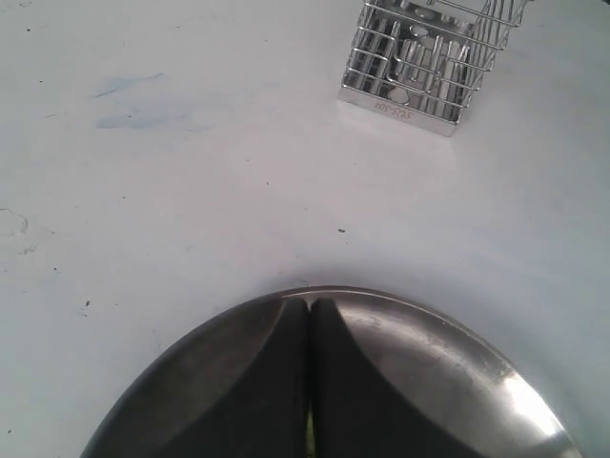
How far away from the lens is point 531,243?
1.078 ft

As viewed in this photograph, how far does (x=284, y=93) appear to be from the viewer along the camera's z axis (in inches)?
14.89

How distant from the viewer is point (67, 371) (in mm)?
234

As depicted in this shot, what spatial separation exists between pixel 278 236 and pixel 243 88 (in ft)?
0.458

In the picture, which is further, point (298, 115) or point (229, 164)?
point (298, 115)

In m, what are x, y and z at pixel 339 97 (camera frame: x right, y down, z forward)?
(0.029, -0.090, 0.383)

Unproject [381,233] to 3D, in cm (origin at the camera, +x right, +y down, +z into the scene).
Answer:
(5.2, 1.7, 31.3)

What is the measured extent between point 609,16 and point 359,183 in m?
0.418

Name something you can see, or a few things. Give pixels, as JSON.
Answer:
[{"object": "wire holder", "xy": [419, 57]}]

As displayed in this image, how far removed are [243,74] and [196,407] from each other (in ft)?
0.839

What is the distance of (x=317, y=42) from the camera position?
425 mm

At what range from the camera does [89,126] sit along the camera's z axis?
0.326m

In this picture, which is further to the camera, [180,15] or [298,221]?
[180,15]

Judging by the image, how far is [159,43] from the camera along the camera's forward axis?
38.8 cm

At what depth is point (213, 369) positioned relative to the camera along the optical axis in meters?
0.242

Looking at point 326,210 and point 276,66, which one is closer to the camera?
point 326,210

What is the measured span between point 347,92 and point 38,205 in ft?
0.767

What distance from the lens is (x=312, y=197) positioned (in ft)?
1.057
